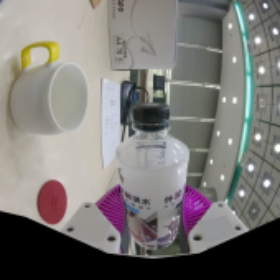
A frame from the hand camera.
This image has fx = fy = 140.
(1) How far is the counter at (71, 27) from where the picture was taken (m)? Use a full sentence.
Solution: In this image, the depth of the counter at (71, 27) is roughly 0.19 m.
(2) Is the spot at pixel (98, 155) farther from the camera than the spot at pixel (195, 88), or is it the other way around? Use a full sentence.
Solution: Ranking the spot at pixel (98, 155) and the spot at pixel (195, 88) by depth, the farther comes out as the spot at pixel (195, 88).
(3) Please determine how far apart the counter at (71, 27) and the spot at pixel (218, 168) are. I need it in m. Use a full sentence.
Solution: As the crow flies, the counter at (71, 27) to the spot at pixel (218, 168) is 5.23 m.
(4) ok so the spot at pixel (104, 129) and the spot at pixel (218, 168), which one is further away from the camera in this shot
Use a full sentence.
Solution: Of the spot at pixel (104, 129) and the spot at pixel (218, 168), the camera is farther from the spot at pixel (218, 168).
